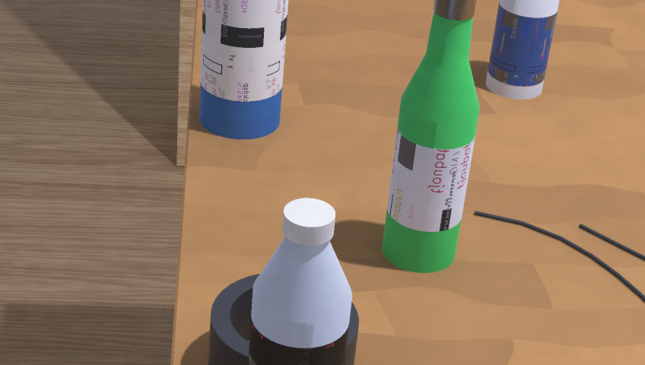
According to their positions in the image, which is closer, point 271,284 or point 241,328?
point 271,284

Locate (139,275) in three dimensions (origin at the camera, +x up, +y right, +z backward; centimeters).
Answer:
(-16.1, -31.7, -219.3)

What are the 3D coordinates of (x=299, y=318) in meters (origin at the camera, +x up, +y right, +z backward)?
(-0.079, -0.013, -0.733)

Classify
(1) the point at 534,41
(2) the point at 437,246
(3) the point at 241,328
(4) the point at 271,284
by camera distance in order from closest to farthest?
1. (4) the point at 271,284
2. (3) the point at 241,328
3. (2) the point at 437,246
4. (1) the point at 534,41

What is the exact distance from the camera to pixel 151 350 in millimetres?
2027

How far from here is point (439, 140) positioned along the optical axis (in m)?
0.944

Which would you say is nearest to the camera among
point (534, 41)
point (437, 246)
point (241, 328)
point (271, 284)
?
point (271, 284)

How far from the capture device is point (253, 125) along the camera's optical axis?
1.158 metres

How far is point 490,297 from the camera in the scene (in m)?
0.988

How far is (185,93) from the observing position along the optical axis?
2.413 metres

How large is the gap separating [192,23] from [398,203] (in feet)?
4.647

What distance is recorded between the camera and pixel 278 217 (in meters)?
1.060

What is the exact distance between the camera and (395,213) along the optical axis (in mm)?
995

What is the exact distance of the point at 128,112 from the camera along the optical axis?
8.765ft

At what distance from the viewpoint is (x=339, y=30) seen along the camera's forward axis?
137.7 centimetres

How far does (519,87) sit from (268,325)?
599 millimetres

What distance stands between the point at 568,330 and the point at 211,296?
27.3cm

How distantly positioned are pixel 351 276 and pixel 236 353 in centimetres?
18.4

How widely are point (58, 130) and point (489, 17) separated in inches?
53.61

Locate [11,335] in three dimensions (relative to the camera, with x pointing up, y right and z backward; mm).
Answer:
(-246, -500, -2031)

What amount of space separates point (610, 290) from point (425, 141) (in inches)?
7.96

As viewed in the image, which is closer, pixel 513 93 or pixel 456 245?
pixel 456 245
